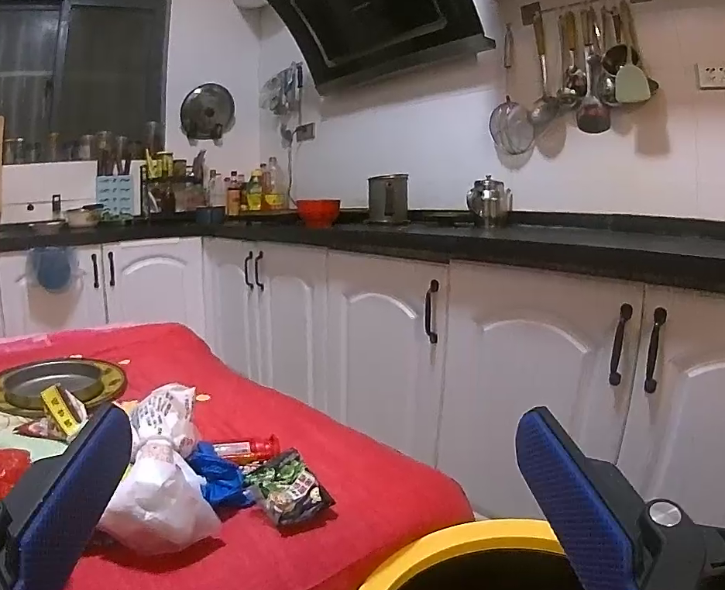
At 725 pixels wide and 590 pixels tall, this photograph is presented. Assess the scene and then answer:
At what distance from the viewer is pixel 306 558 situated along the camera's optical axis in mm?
287

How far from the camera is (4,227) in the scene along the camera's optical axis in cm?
163.9

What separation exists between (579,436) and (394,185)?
38.70 inches

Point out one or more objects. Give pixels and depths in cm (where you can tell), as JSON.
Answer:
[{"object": "white bag", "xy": [156, 501], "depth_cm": 25.5}, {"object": "black counter", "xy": [598, 235]}]

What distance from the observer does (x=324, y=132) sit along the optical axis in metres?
2.062

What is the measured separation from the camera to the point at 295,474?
357mm

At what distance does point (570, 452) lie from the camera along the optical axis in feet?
0.313

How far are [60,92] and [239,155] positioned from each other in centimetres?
104.2

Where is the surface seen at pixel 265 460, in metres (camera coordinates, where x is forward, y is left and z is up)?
(0.393, 0.083, -0.146)

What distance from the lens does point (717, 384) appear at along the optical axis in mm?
528

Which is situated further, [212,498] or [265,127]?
[265,127]

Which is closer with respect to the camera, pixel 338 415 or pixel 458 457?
pixel 458 457

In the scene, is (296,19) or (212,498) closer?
(212,498)

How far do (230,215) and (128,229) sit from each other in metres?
0.537

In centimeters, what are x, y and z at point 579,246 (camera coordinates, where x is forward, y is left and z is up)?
(67.9, -33.7, 7.1)

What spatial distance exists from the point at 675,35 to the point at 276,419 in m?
1.270

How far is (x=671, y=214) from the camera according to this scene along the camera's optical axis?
1020 millimetres

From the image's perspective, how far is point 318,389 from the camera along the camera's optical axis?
131.6 centimetres
